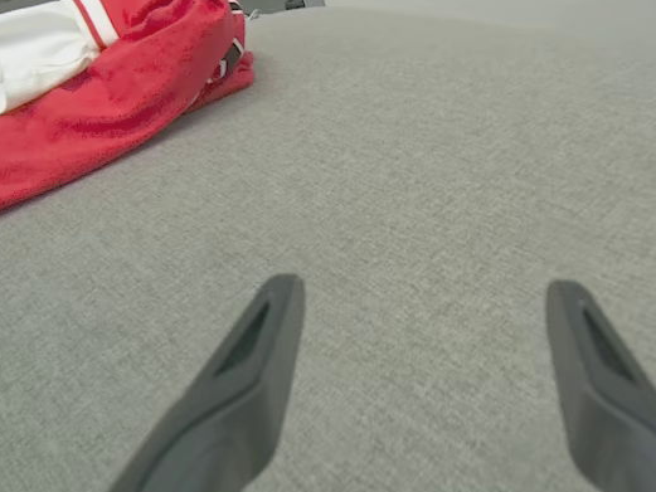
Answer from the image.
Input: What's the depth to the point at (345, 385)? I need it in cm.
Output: Around 17.7 cm.
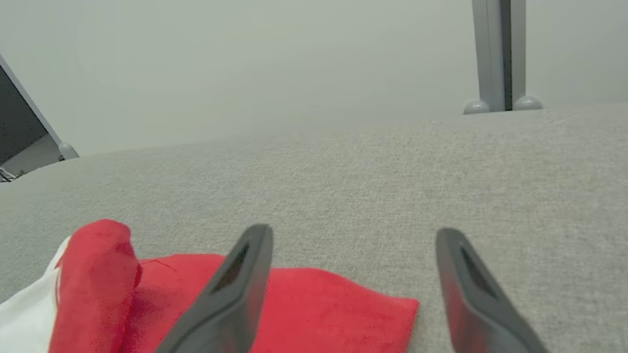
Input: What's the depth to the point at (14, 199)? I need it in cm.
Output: Around 50.3 cm.
